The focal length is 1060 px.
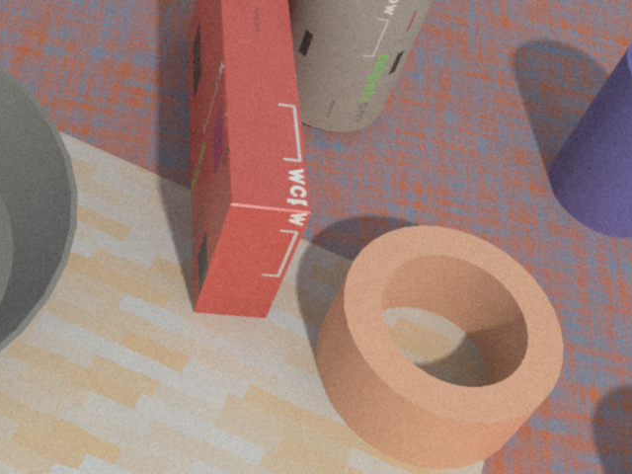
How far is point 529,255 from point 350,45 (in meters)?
0.164

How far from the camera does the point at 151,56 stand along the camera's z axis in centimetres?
63.7

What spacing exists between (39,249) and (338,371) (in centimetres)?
15.4

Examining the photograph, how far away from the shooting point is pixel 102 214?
0.552m

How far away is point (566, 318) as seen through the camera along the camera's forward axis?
0.600 meters

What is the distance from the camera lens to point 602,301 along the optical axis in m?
0.616

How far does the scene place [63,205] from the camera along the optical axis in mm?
499

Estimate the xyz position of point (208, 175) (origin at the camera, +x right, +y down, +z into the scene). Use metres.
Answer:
(-0.053, -0.031, 0.527)

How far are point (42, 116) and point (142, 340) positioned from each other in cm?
12.2

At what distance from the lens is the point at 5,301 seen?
1.624ft

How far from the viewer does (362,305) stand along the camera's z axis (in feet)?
1.645

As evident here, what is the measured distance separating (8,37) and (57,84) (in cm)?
4.5

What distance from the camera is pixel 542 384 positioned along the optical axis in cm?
50.2

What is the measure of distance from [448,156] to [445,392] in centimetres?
21.1

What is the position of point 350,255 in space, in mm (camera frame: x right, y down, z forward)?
(19, 10, 584)

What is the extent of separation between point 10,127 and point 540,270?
0.307 metres

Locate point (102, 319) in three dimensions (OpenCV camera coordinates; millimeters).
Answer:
(-104, 40, 514)

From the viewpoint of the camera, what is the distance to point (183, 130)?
0.607 metres
